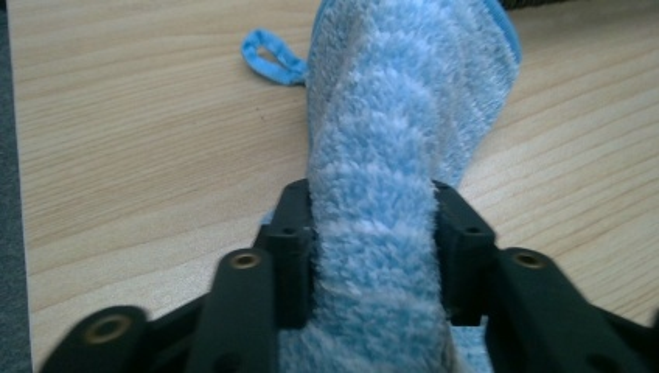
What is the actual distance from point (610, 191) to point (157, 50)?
23.5 cm

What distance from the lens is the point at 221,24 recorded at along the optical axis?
18.5 centimetres

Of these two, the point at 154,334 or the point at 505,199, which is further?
the point at 505,199

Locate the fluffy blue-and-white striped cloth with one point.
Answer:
(404, 132)

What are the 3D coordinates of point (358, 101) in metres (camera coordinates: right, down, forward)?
(0.008, -0.023, 0.091)

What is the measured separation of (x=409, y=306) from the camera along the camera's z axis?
0.08 m

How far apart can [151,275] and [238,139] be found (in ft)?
0.22

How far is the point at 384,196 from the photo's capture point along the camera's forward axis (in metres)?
0.09

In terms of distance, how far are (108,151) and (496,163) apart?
0.18 metres

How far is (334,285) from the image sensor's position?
0.259ft

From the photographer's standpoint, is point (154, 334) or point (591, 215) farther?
point (591, 215)

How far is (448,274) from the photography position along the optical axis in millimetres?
78

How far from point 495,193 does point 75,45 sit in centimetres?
22.2

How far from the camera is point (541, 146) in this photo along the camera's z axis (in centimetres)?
16.5

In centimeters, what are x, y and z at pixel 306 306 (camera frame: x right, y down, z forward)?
(-0.5, 2.8, 7.9)

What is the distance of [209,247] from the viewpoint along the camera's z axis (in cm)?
13.6

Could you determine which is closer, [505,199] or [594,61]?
[505,199]

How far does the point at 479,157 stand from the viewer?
0.527 ft
